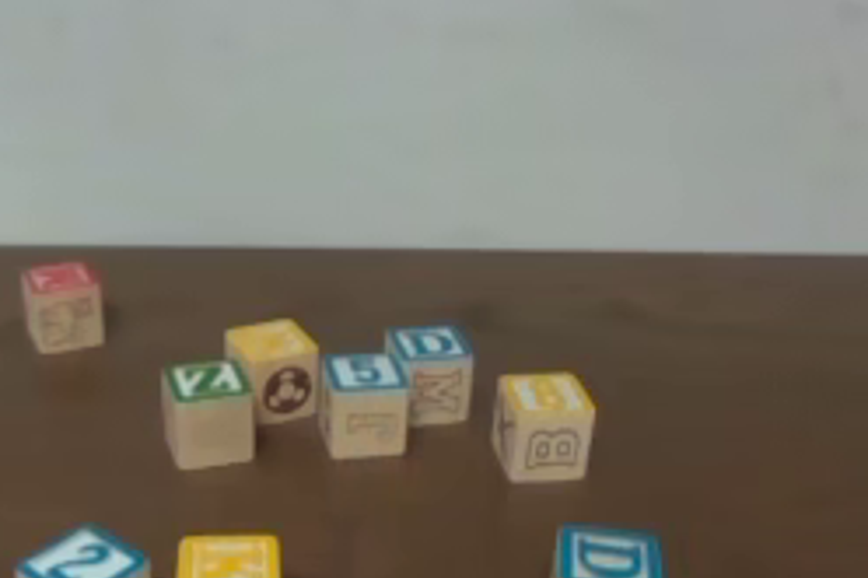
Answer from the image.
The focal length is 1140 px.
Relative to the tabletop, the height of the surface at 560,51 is eleven centimetres.
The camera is twenty-five centimetres above the tabletop.
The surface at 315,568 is zero centimetres above the tabletop.
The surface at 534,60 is ten centimetres above the tabletop.
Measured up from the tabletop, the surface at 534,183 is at four centimetres.
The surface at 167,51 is ten centimetres above the tabletop.
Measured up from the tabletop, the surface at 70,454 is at zero centimetres.
